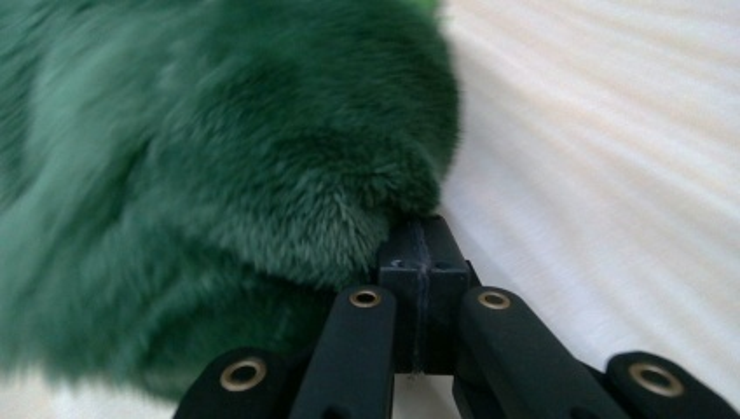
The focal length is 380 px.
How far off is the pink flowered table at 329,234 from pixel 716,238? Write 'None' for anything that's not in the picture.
None
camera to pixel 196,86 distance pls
About 7.3 centimeters from the camera.
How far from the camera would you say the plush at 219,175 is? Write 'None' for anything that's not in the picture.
7.5 centimeters, roughly.
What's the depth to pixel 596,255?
11.1 centimeters from the camera.
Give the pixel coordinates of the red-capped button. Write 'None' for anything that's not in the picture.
None
